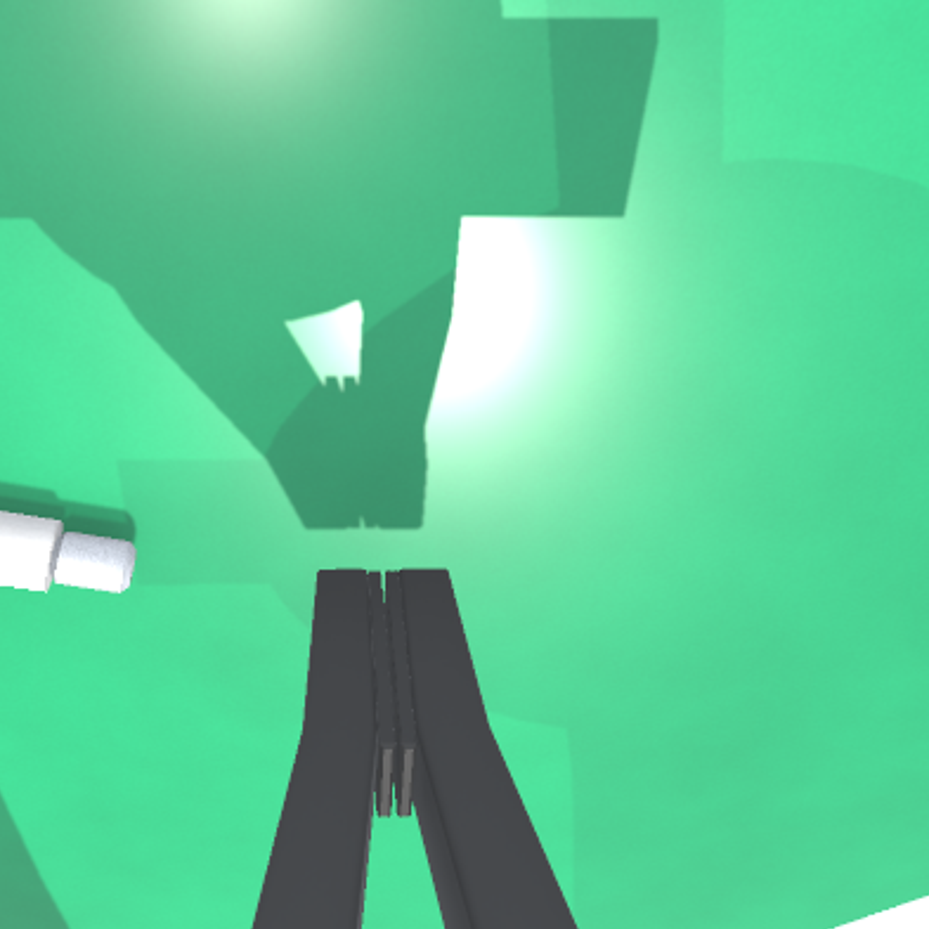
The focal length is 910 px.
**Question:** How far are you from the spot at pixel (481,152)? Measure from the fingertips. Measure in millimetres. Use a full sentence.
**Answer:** Distance from the claw tips to the spot at pixel (481,152) is estimated at 75 mm.

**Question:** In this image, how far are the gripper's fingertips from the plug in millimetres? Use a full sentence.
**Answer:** Distance from the claw tips to the plug is estimated at 62 mm.

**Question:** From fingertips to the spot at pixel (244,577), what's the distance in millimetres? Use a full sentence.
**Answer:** Measured at the fingertips, my distance to the spot at pixel (244,577) is 33 mm.

